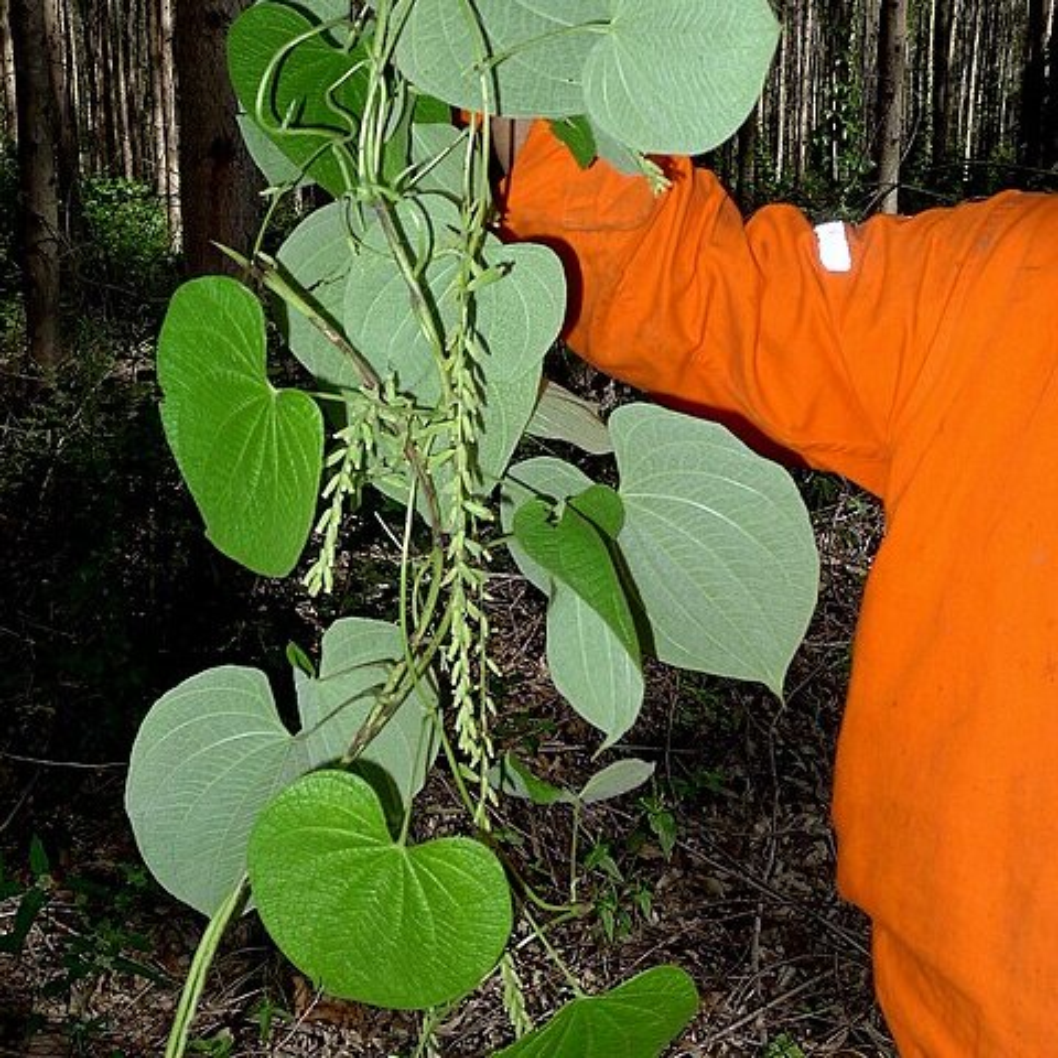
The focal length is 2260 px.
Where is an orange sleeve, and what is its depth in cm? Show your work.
Position in the image: (739, 300)
Endpoints: (505, 203), (915, 371)
Size in the image = √((915 − 505)² + (371 − 203)²) = 443 px
Real size ≈ 41.0 cm
Depth = focal length × real size ÷ size in the image = 2260 × 41.0 ÷ 443 = 209.2 cm
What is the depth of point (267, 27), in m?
1.372
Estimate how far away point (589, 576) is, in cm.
134.2
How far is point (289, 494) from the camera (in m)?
1.313
